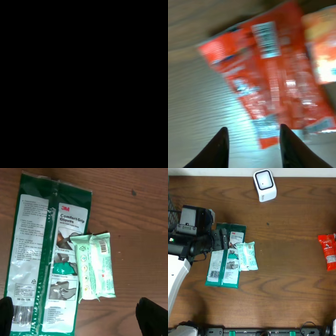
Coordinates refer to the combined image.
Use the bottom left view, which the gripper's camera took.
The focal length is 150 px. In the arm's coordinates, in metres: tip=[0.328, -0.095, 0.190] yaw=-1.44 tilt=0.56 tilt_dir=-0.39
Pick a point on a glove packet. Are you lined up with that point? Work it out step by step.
Glove packet: pixel (35, 238)
Spot straight below the gripper: (42, 273)
Gap right in the picture ≈ -0.013 m
Gap up in the picture ≈ 0.062 m
Picture right, in the arm's axes = (cos(yaw), sin(yaw)) = (cos(-1.44), sin(-1.44)) = (0.130, -0.991)
Picture up, in the arm's axes = (-sin(yaw), cos(yaw)) = (0.991, 0.130)
Move = gap right * picture right + gap up * picture up = -0.013 * (0.130, -0.991) + 0.062 * (0.991, 0.130) = (0.060, 0.021) m
New position = tip + move = (0.328, -0.095) + (0.060, 0.021) = (0.388, -0.074) m
Distance to move = sqrt(0.060^2 + 0.021^2) = 0.064 m
Lined up (within 0.02 m)? 0.064 >= 0.02, so no
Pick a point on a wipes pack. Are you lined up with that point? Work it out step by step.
Wipes pack: pixel (95, 265)
Spot straight below the gripper: (42, 273)
Gap right in the picture ≈ 0.099 m
Gap up in the picture ≈ 0.013 m
Picture right, in the arm's axes = (cos(yaw), sin(yaw)) = (cos(-1.44), sin(-1.44)) = (0.130, -0.991)
Picture up, in the arm's axes = (-sin(yaw), cos(yaw)) = (0.991, 0.130)
Move = gap right * picture right + gap up * picture up = 0.099 * (0.130, -0.991) + 0.013 * (0.991, 0.130) = (0.026, -0.096) m
New position = tip + move = (0.328, -0.095) + (0.026, -0.096) = (0.354, -0.191) m
Distance to move = sqrt(0.026^2 + (-0.096)^2) = 0.099 m
Lined up (within 0.02 m)? 0.099 >= 0.02, so no
